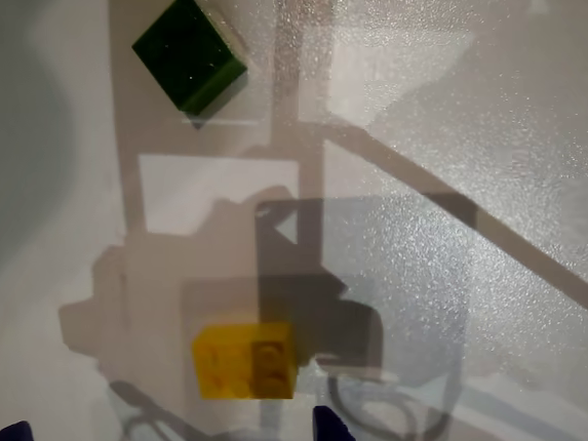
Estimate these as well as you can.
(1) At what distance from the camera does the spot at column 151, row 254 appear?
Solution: 0.100m
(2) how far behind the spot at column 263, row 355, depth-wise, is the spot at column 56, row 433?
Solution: 0.037m
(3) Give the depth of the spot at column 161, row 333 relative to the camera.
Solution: 0.106m
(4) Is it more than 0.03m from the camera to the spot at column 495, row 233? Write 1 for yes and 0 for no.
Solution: 1
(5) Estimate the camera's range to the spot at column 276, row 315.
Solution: 0.098m
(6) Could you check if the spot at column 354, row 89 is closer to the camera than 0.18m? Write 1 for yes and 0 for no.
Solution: 1
